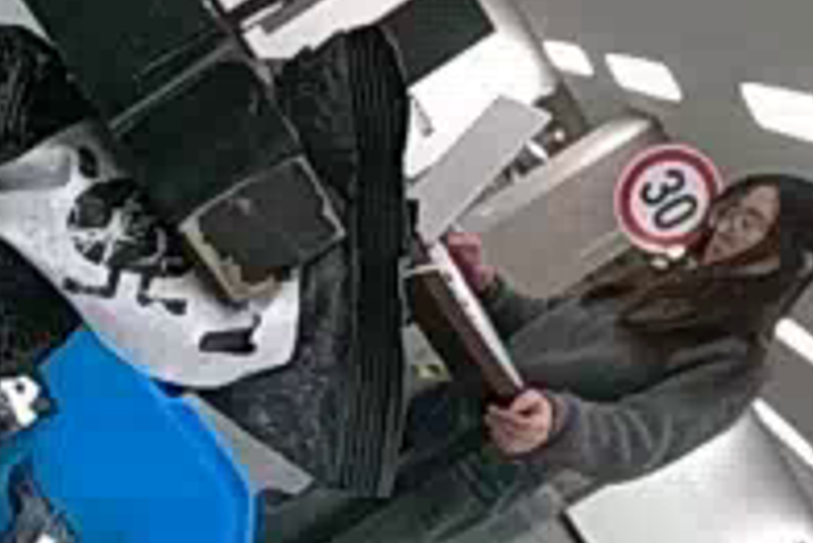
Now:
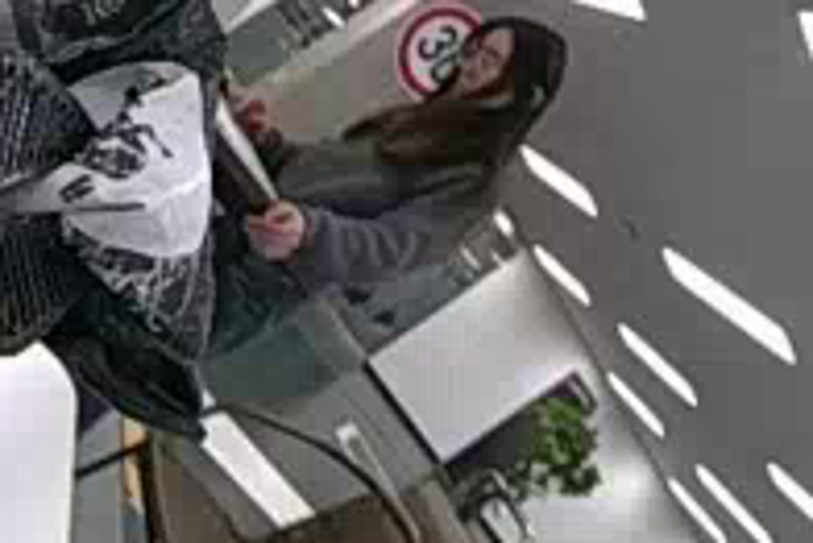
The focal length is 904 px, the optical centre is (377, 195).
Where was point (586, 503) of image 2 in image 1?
out of view
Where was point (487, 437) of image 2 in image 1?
out of view
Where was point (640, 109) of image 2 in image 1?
out of view
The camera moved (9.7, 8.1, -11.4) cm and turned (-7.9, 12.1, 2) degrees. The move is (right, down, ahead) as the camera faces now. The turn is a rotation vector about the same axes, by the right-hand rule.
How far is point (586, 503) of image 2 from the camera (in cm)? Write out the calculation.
In image 1: out of view, so can't triangulate
Depth ~ 782.1 cm
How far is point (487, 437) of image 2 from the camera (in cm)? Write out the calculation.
In image 1: out of view, so can't triangulate
Depth ~ 801.6 cm
